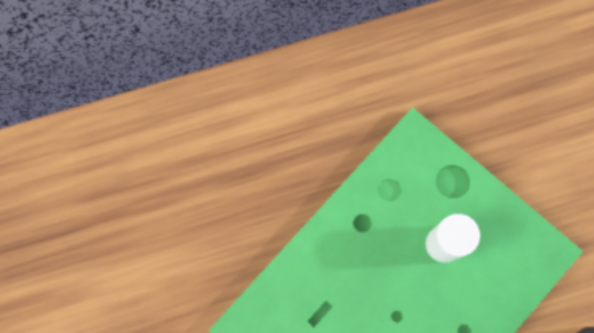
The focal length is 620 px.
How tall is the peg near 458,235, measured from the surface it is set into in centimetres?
4.6 cm
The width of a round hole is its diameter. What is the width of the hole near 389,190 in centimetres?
1.5 cm
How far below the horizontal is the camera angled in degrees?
76°
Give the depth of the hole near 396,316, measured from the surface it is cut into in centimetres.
0.5 cm
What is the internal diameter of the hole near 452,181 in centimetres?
2.3 cm
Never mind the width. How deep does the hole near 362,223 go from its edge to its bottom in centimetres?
0.8 cm
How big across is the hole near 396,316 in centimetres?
0.8 cm
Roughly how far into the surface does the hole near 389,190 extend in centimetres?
0.3 cm
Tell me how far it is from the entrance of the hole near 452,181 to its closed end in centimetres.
0.6 cm
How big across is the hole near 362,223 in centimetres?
1.3 cm
